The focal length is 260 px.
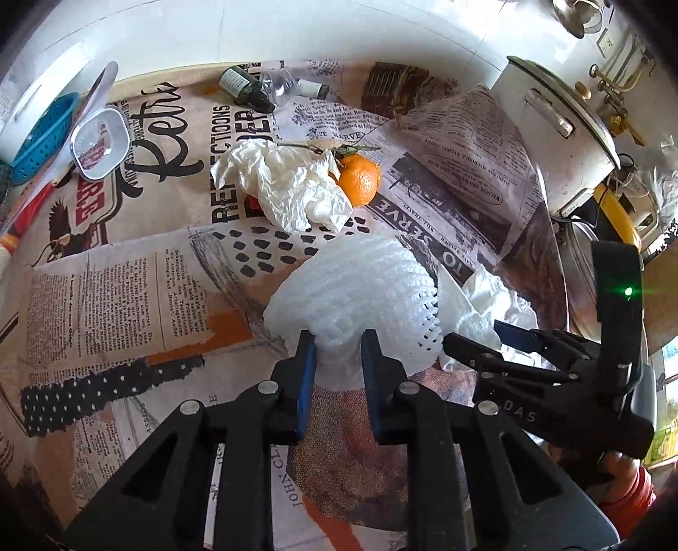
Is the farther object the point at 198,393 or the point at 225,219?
the point at 225,219

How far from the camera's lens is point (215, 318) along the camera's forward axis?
0.498ft

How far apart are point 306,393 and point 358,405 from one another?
87 millimetres

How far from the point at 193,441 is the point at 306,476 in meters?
0.11

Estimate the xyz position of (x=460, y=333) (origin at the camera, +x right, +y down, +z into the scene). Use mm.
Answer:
(86, 43, 170)

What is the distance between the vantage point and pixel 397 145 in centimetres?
30.7

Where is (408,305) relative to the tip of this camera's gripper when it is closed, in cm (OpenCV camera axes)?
(3.7, -1.8, 0.5)

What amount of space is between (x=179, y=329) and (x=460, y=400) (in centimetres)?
20.8

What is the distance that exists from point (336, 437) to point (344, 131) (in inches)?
12.52

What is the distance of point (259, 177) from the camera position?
17.2cm

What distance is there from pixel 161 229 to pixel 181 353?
9.9 cm

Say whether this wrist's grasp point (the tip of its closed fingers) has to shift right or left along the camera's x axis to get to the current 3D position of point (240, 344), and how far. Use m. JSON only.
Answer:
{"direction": "left", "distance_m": 0.061}

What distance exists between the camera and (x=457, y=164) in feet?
0.93

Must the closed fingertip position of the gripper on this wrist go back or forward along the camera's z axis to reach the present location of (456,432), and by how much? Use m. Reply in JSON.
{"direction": "back", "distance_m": 0.068}

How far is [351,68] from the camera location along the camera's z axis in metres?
0.32

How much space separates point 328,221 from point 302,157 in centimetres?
5.2

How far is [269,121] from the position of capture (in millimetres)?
264

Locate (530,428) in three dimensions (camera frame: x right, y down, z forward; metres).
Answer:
(0.099, 0.080, 0.090)

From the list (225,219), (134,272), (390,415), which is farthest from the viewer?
(225,219)

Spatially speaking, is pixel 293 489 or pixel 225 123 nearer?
pixel 293 489

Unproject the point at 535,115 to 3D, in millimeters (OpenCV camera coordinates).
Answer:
(249, -201, 214)

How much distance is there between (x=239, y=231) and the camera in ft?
0.61

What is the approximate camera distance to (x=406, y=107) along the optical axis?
0.36m

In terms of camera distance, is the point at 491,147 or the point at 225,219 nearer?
the point at 225,219

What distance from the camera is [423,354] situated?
5.68 inches

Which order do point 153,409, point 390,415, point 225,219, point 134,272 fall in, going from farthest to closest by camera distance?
point 225,219 → point 134,272 → point 153,409 → point 390,415

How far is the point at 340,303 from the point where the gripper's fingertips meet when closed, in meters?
0.02
